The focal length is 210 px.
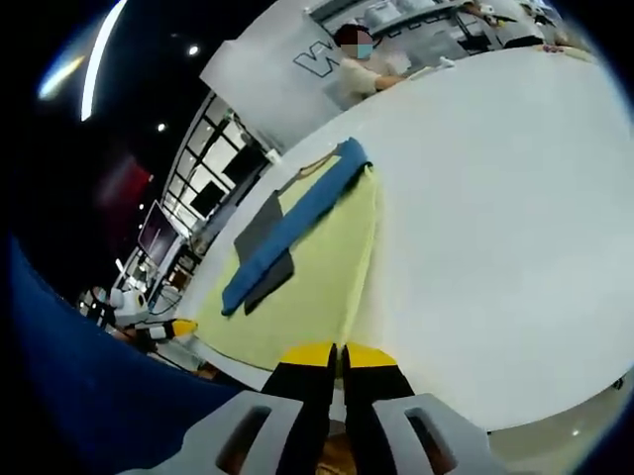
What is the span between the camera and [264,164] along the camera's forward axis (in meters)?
2.73

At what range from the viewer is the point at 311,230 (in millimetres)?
269

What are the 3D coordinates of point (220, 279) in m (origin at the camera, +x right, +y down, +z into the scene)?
(-0.237, 0.071, 0.411)

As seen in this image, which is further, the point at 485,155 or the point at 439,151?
the point at 439,151

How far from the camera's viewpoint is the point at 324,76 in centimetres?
208.4

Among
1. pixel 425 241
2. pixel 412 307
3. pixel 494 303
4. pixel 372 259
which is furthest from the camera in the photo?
pixel 372 259

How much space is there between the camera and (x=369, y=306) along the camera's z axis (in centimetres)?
14.2

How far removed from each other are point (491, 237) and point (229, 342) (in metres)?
0.29

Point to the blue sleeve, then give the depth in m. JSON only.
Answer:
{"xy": [297, 224], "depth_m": 0.296}

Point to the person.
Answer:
(363, 59)

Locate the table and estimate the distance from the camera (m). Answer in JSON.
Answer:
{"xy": [495, 218], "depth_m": 0.111}

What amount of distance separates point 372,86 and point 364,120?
596mm

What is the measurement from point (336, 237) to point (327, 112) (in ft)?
9.37

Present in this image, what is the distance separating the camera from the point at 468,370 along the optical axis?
7.3 centimetres

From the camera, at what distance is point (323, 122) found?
2.50 m

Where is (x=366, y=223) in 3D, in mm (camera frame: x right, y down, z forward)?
(36, -23, 201)

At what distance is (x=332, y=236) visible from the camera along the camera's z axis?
22.5 cm

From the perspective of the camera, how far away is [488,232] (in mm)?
110

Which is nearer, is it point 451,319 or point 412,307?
point 451,319

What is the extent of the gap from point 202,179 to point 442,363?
547.9 cm
